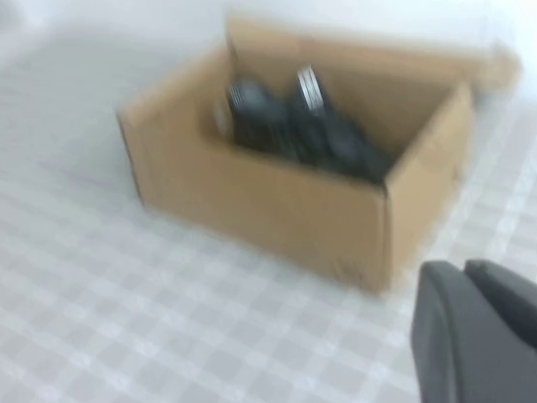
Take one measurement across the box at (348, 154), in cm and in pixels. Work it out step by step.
Real size: about 35.5 cm
Edges: (160, 84), (451, 193)
Size in pixels = sqrt((451 - 160)^2 + (193 - 84)^2) = 311 px
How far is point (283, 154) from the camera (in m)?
0.701
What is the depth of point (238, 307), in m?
0.567
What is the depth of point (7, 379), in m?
0.531
